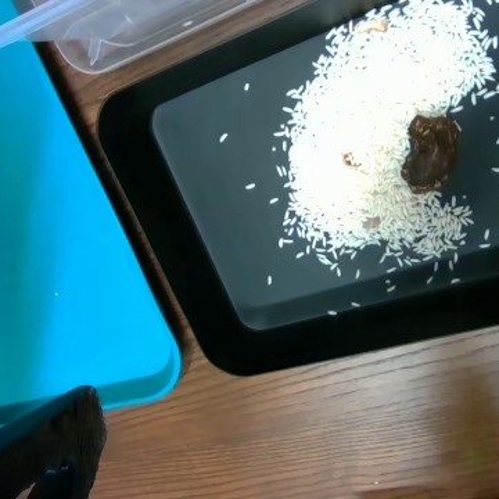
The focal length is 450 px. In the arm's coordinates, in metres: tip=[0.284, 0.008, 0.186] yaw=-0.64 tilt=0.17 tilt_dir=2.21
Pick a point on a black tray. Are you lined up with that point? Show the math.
Black tray: pixel (290, 337)
Going straight down, the gripper lands at: (370, 190)
Gap right in the image ≈ -0.051 m
Gap up in the image ≈ -0.108 m
Image right, in the arm's axes = (cos(yaw), sin(yaw)) = (cos(-0.64), sin(-0.64)) = (0.802, -0.597)
Image up, in the arm's axes = (-sin(yaw), cos(yaw)) = (0.597, 0.802)
Move = gap right * image right + gap up * image up = -0.051 * (0.802, -0.597) + (-0.108) * (0.597, 0.802) = (-0.105, -0.056) m
New position = tip + move = (0.284, 0.008) + (-0.105, -0.056) = (0.179, -0.048) m
Distance to move = sqrt((-0.105)^2 + (-0.056)^2) = 0.119 m
Lined up (within 0.02 m)? 0.119 >= 0.02, so no
